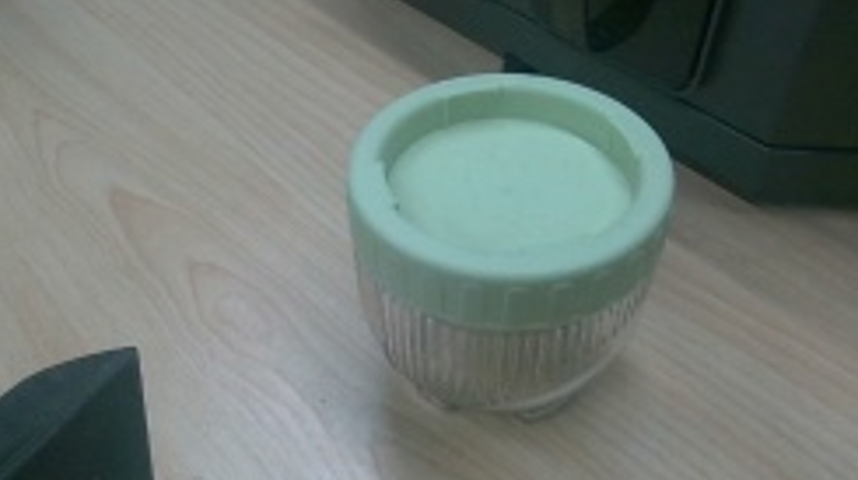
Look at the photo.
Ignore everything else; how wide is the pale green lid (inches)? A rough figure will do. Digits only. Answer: 3
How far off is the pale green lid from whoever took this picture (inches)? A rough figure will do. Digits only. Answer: 8
